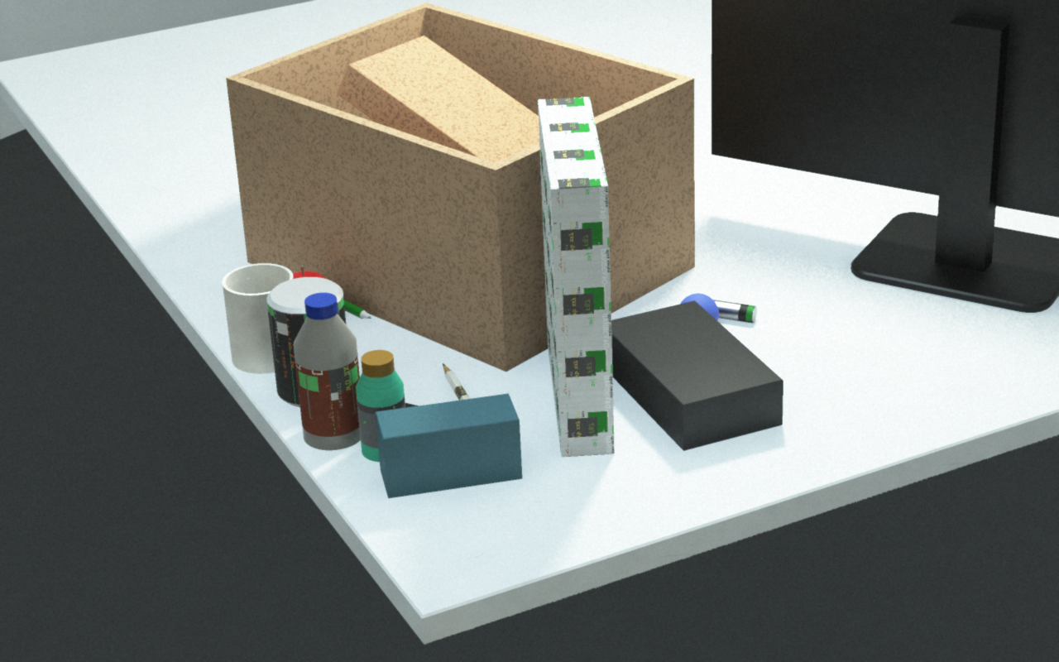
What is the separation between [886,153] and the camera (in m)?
2.210

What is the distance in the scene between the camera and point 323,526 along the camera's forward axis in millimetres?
3047

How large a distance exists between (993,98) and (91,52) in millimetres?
1386

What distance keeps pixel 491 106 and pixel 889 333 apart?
48.3 centimetres

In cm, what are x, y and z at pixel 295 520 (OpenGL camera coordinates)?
(-34.9, -28.2, -306.5)

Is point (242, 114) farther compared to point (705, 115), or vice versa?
point (705, 115)

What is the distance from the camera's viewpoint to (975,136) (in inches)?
83.48

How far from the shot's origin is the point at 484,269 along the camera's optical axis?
2018 millimetres

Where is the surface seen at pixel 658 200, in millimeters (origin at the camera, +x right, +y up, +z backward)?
(135, 137, -2157)

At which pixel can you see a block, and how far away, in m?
(448, 445), 1.843 m

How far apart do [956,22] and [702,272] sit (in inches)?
14.98

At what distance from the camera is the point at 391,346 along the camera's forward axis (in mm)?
2112

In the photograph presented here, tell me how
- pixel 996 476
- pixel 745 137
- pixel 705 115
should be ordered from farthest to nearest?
pixel 996 476
pixel 705 115
pixel 745 137

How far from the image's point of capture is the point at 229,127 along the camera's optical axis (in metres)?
2.656

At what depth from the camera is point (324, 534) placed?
3.029 m

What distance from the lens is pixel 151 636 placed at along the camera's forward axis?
2.822 metres

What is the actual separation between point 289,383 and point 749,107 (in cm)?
62.6

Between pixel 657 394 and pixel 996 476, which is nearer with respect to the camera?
pixel 657 394
